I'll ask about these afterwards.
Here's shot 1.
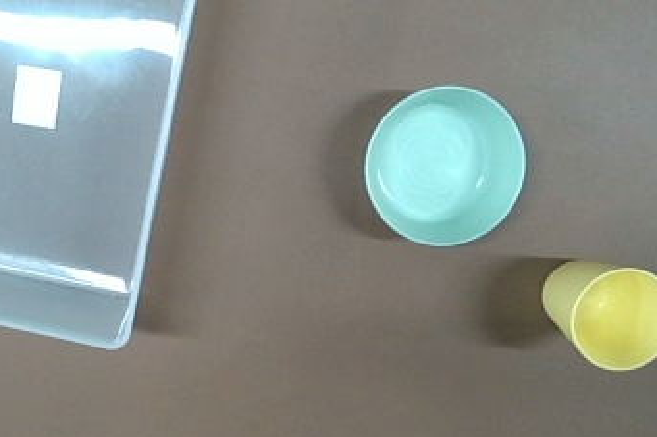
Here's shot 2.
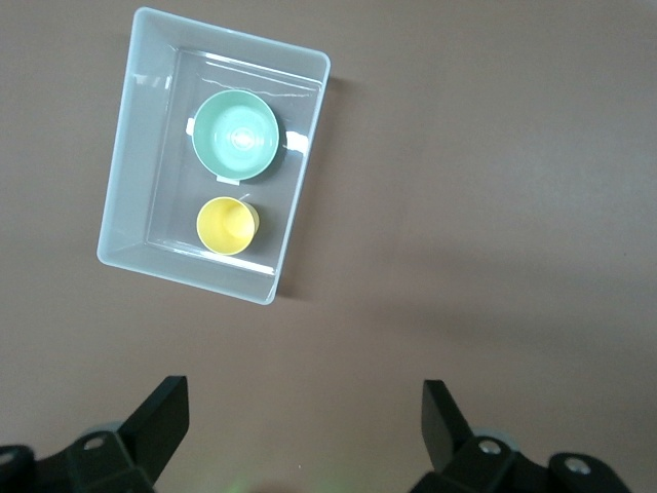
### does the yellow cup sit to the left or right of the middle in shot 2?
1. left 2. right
1

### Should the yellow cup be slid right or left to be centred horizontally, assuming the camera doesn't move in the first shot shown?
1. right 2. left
2

